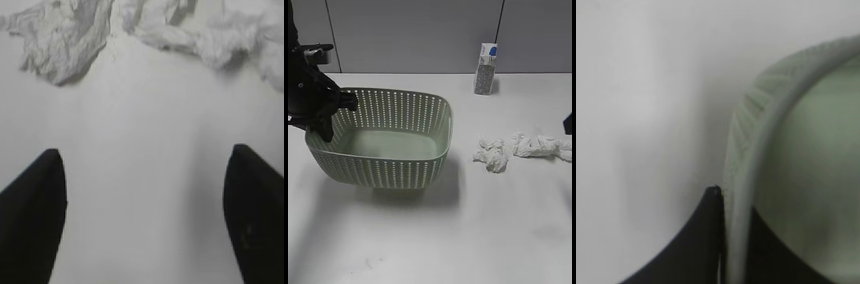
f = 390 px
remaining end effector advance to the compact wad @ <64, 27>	15.9 centimeters.
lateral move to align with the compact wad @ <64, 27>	Left by 5.1 centimeters.
